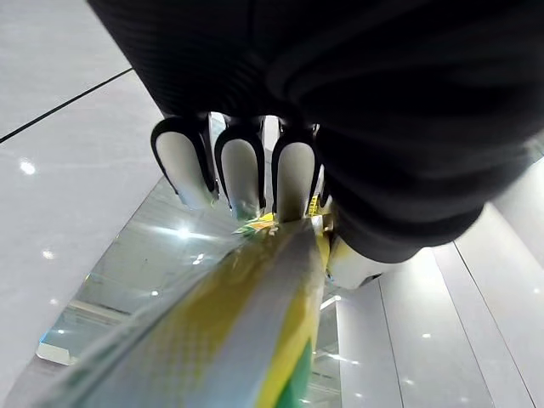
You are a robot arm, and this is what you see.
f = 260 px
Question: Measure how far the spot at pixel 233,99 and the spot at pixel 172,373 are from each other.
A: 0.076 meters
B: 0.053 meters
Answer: A

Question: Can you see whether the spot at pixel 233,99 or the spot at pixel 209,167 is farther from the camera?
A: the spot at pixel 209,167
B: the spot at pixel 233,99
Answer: A

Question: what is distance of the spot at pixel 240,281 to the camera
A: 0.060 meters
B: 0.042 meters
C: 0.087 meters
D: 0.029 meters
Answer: C

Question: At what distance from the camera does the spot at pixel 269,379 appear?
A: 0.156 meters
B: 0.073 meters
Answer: B

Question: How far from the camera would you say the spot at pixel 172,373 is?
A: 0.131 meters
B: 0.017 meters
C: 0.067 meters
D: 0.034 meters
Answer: C

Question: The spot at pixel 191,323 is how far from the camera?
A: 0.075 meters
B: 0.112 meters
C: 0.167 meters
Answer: A

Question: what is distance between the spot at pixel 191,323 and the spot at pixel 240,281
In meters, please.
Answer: 0.019 meters.

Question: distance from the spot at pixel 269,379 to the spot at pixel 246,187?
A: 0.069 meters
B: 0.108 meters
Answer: A

